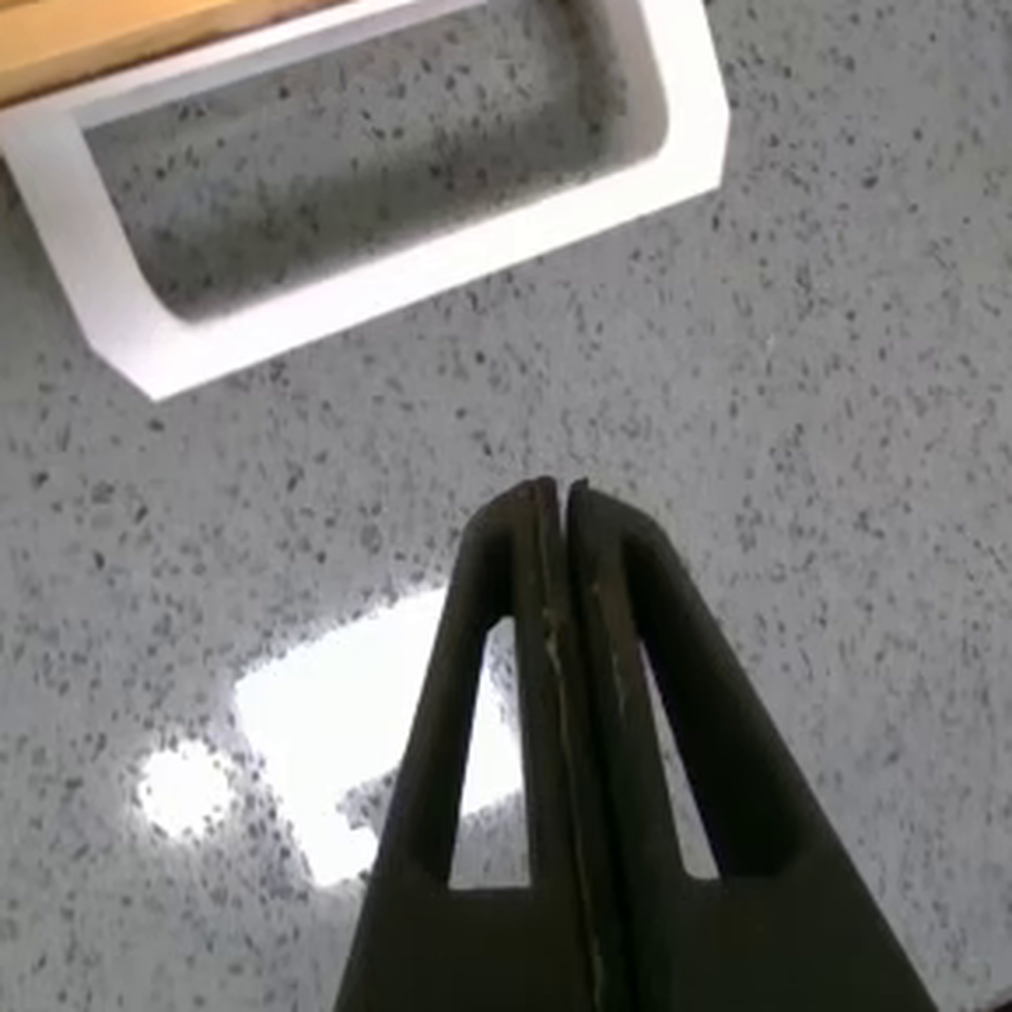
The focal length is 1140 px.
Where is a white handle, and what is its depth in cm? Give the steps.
Position in the image: (173, 351)
Opposite edges: (53, 264), (710, 44)
Size in the image = sqrt((710 - 53)**2 + (264 - 44)**2) = 693 px
Real size ~ 14.4 cm
Distance = focal length * real size / size in the image = 1140 * 14.4 / 693 = 23.7 cm
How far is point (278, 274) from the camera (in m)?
0.263
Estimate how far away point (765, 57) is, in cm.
29.4
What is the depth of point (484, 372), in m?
0.284
